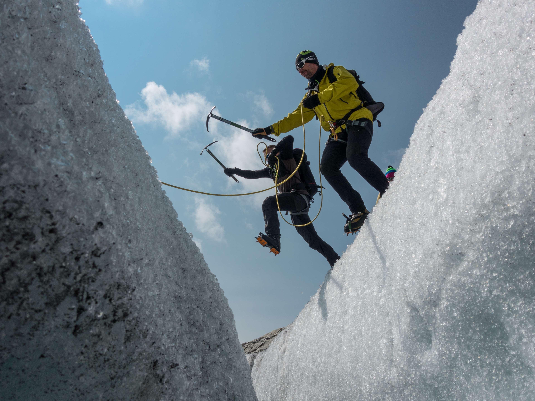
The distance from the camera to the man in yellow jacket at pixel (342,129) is 3.4 meters.
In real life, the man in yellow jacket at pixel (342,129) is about 1.7 meters long.
